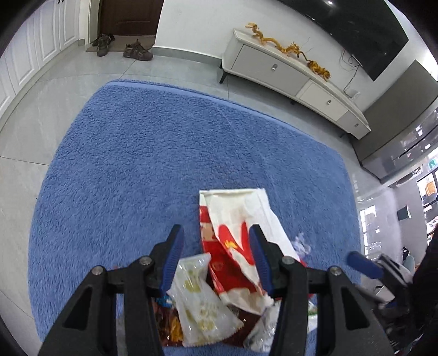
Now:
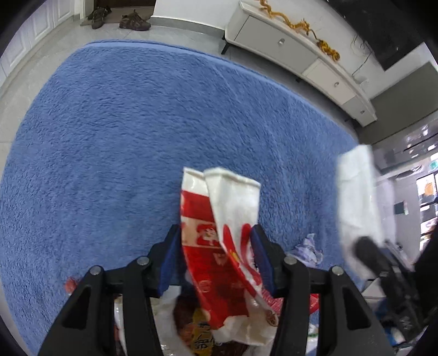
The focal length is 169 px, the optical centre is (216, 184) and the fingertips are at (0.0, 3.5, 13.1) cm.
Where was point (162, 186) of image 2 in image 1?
[188, 199]
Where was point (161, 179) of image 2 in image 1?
[187, 194]
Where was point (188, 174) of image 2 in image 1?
[202, 194]
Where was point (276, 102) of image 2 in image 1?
[267, 132]
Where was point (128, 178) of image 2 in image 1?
[163, 193]
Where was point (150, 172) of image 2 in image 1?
[179, 189]
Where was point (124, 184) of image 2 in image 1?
[160, 197]
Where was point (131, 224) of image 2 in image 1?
[167, 225]
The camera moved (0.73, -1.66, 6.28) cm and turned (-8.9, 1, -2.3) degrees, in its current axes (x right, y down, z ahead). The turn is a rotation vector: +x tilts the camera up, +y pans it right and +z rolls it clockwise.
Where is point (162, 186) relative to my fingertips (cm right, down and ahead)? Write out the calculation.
Same point in image 1: (188, 199)
Lens distortion: small
Without the rotation = (188, 199) rotated by (8.9, -1, 2.3) degrees = (185, 172)
Disparity in x = 185 - 162 = 23 px
Pixels from centre = 185 - 216 = -31 px
Depth = (focal length · move right - pixels from centre · move ahead) / disparity = (169 · 0.73 - (-31) · 6.28) / 23 = (123.37 - (-194.68)) / 23 = 318.05 / 23 = 13.8 cm
Right of the camera ≈ -4.6 cm
Down from the camera ≈ 0.2 cm
From the fingertips = (right, down, depth) - fingertips = (-4.6, 0.2, 13.8) - (0.0, 3.5, 13.1) = (-4.6, -3.3, 0.7) cm
If I closed now, would that point be between the fingertips? no
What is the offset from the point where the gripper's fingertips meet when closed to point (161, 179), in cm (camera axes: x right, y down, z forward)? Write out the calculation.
Same point in image 1: (187, 194)
Lens distortion: small
Without the rotation = (187, 194) rotated by (8.9, -1, 2.3) degrees = (184, 166)
Disparity in x = 184 - 161 = 23 px
Pixels from centre = 184 - 216 = -32 px
Depth = (focal length · move right - pixels from centre · move ahead) / disparity = (169 · 0.73 - (-32) · 6.28) / 23 = (123.37 - (-200.96)) / 23 = 324.33 / 23 = 14.1 cm
Right of the camera ≈ -4.8 cm
Down from the camera ≈ -0.4 cm
From the fingertips = (right, down, depth) - fingertips = (-4.8, -0.4, 14.1) - (0.0, 3.5, 13.1) = (-4.8, -3.9, 1.0) cm
If I closed now, would that point be between the fingertips? no
